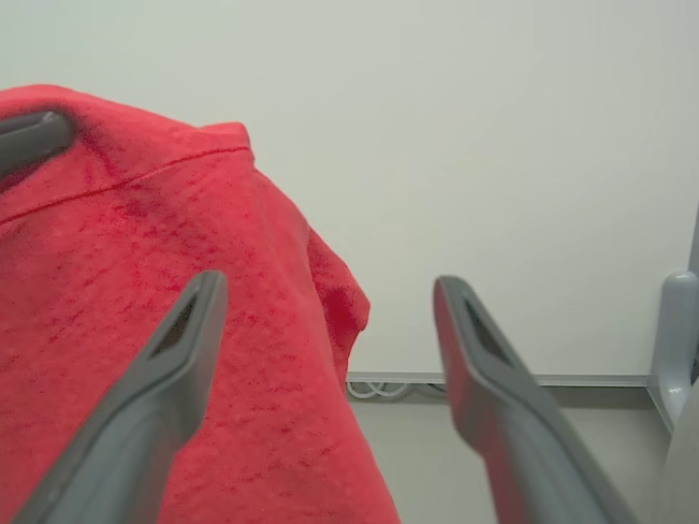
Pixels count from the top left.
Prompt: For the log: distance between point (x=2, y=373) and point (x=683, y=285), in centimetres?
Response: 72.3 centimetres

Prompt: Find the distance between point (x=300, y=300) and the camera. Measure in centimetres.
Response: 15.7 centimetres

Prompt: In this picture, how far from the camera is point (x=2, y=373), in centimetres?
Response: 13.5 centimetres

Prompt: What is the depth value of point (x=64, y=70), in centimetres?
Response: 66.2 centimetres

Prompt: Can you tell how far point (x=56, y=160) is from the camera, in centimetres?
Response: 13.2 centimetres

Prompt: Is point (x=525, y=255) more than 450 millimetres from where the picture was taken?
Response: yep

